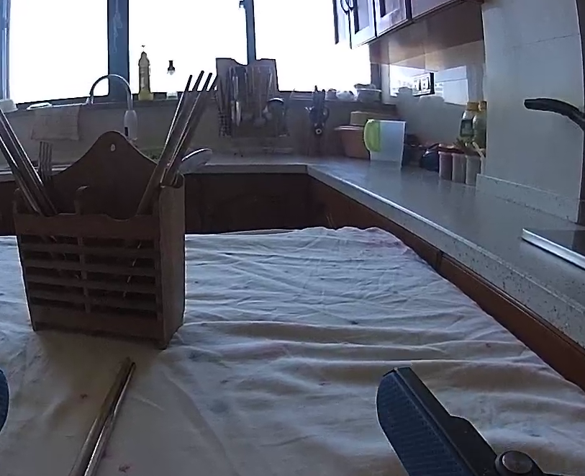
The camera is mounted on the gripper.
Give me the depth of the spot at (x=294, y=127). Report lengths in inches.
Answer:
73.1 inches
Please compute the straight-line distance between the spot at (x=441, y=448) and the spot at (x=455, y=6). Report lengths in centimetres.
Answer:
115.0 centimetres
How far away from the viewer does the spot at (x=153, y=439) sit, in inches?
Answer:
9.7 inches
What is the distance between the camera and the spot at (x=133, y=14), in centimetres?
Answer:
192.8 centimetres
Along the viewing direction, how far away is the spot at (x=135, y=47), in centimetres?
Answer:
196.6 centimetres
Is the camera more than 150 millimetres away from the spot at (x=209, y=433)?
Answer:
yes
